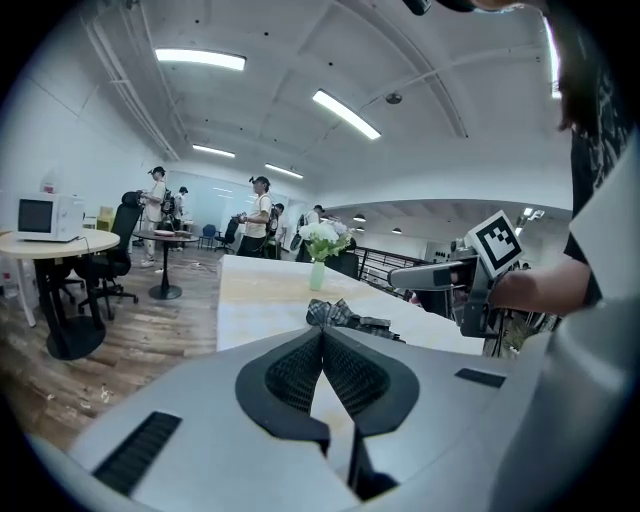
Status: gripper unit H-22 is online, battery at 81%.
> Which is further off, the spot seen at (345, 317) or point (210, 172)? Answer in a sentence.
Point (210, 172) is further away.
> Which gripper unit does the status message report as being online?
Unit H-22
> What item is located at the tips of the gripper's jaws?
A dark plaid piece of fabric is at the tips of the jaws.
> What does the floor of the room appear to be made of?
The floor appears to be made of wood planks.
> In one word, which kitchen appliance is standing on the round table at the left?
Microwave
